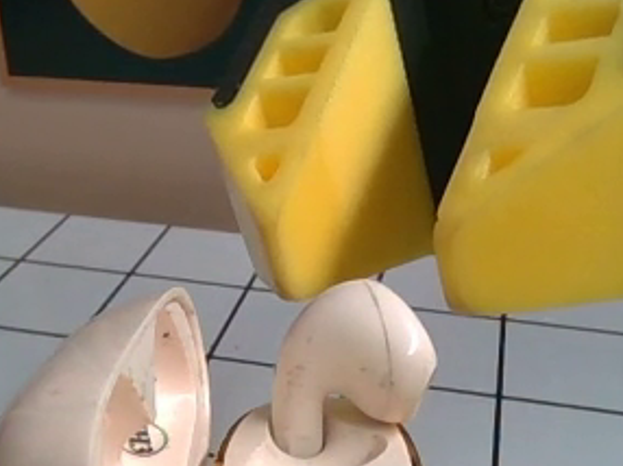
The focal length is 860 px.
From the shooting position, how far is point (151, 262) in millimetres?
724

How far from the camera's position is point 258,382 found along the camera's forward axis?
573 mm

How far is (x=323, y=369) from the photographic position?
94 mm

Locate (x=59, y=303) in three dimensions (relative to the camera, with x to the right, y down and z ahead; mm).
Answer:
(-195, 55, 662)

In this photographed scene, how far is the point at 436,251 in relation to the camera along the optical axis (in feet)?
0.379

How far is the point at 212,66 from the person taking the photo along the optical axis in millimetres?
787

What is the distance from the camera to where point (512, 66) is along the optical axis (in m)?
0.126

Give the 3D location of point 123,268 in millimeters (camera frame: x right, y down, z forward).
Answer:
(-157, 31, 715)

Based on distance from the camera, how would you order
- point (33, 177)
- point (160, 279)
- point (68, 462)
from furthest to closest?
point (33, 177), point (160, 279), point (68, 462)

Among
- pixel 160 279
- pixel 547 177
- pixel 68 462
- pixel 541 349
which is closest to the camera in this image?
pixel 68 462

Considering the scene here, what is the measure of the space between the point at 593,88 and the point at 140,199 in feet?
2.505

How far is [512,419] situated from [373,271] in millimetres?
420

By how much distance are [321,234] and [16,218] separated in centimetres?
71.8

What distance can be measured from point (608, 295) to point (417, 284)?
1.896ft

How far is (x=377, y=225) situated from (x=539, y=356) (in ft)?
1.586

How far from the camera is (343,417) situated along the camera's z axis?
0.095 m

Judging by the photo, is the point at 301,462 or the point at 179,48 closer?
the point at 301,462

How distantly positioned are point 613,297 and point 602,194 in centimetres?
1.6

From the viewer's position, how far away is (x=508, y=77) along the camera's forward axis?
125 millimetres

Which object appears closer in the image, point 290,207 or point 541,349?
point 290,207

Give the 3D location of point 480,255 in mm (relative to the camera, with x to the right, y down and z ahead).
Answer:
(22, 3, 115)

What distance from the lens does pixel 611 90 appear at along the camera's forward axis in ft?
0.378

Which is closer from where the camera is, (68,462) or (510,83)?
(68,462)
